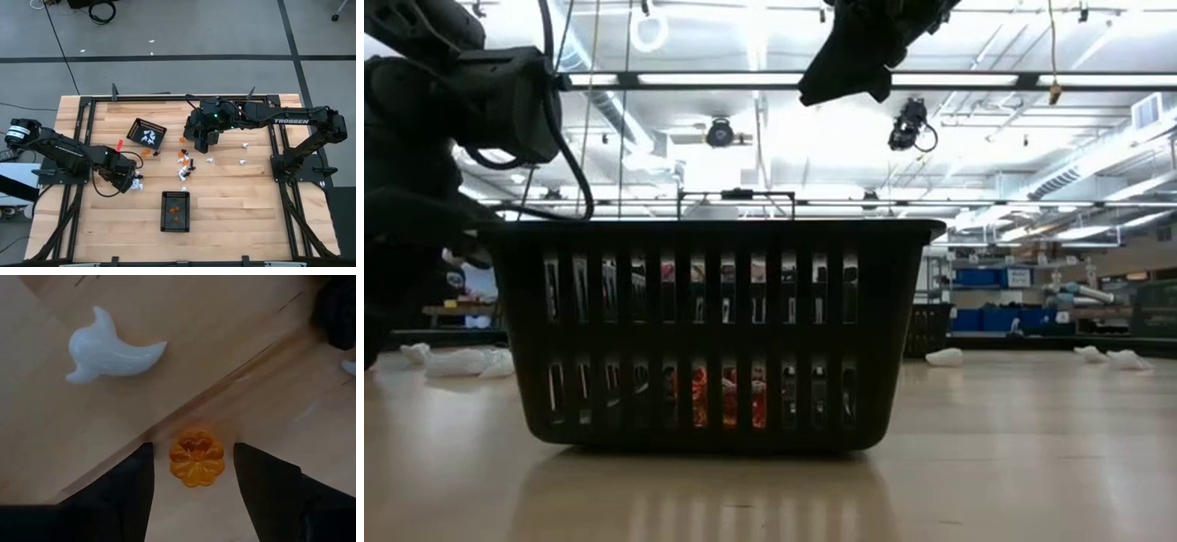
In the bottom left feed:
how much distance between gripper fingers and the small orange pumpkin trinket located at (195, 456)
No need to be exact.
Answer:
1cm
